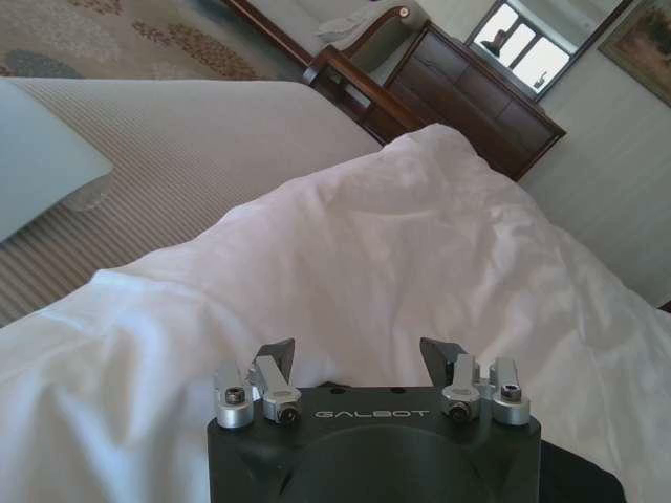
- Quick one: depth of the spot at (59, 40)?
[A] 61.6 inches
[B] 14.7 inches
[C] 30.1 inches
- [A] 61.6 inches
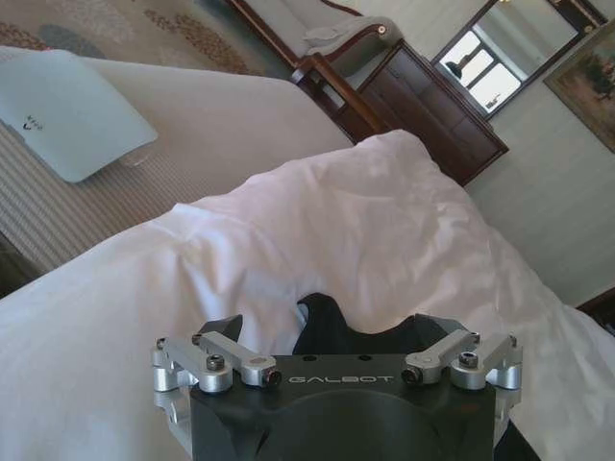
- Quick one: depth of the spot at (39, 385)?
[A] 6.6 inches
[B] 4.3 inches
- [A] 6.6 inches
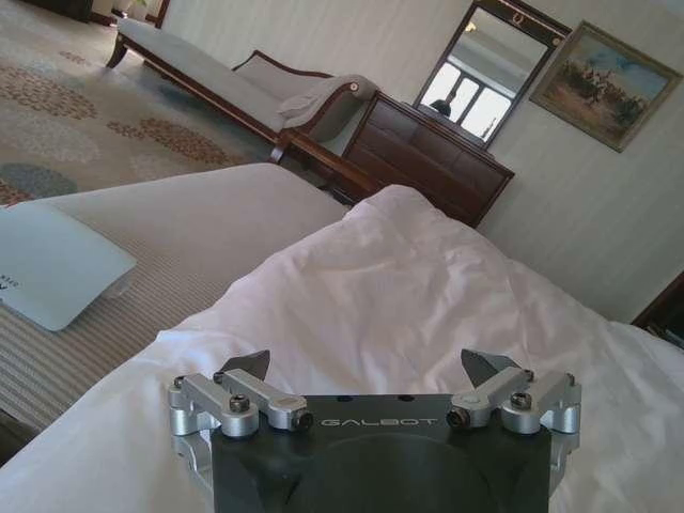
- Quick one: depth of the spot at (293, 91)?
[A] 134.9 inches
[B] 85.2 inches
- [A] 134.9 inches
